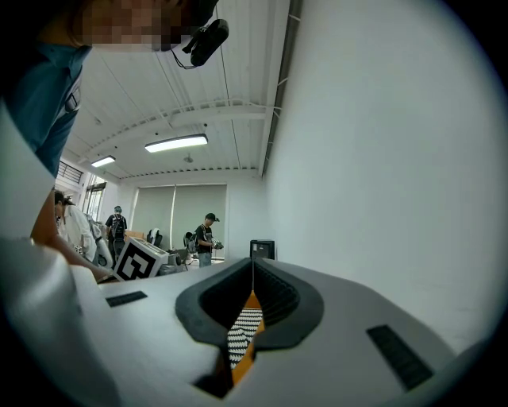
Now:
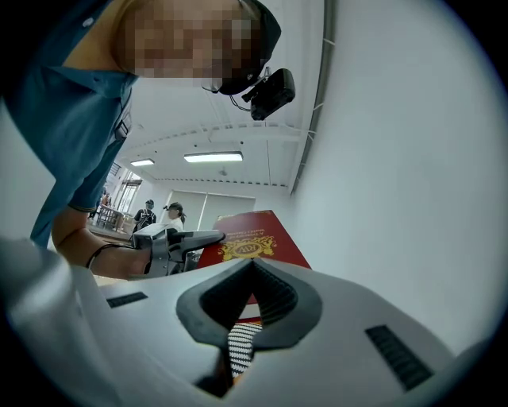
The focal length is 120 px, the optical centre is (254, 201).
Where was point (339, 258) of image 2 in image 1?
[314, 227]
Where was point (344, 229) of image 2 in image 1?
[315, 196]
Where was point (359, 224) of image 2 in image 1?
[330, 186]
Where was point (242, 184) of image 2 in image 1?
[211, 170]
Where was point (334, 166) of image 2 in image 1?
[300, 137]
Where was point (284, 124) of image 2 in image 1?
[249, 102]
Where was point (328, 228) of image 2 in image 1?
[299, 199]
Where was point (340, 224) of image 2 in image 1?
[311, 192]
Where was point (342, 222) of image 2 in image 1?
[313, 190]
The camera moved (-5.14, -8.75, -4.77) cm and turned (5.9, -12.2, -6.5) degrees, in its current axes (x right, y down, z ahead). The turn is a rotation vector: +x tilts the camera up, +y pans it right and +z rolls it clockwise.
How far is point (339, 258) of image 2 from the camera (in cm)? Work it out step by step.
Match in image 1: (314, 227)
Lens distortion: too large to triangulate
Estimated depth: about 62.0 cm
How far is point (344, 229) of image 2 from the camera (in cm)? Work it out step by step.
Match in image 1: (315, 196)
Lens distortion: too large to triangulate
Estimated depth: about 63.2 cm
